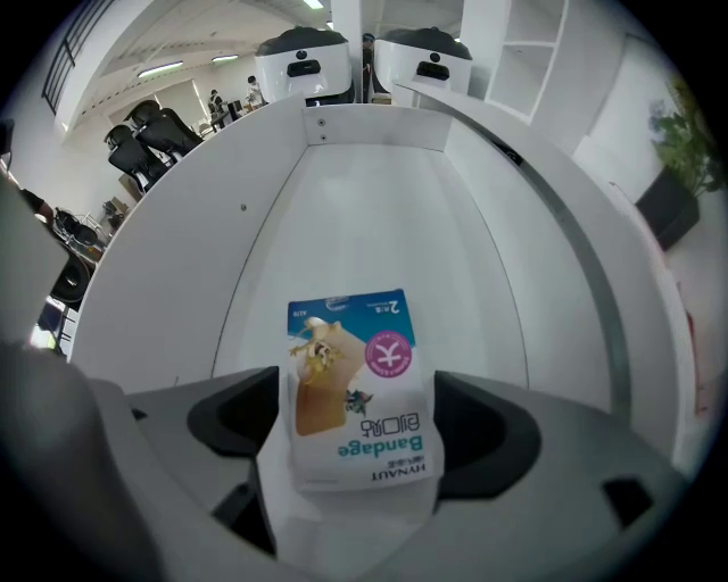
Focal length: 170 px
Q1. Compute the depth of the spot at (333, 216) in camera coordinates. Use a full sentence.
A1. The camera sees the spot at (333, 216) at a depth of 20.2 centimeters.

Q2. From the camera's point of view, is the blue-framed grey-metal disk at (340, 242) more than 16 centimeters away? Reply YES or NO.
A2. I can't find the blue-framed grey-metal disk in this picture.

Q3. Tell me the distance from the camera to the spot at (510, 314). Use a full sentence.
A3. The spot at (510, 314) sits 13.8 centimeters from the camera.

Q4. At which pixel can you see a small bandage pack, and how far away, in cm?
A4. (354, 380), 8.5 centimeters

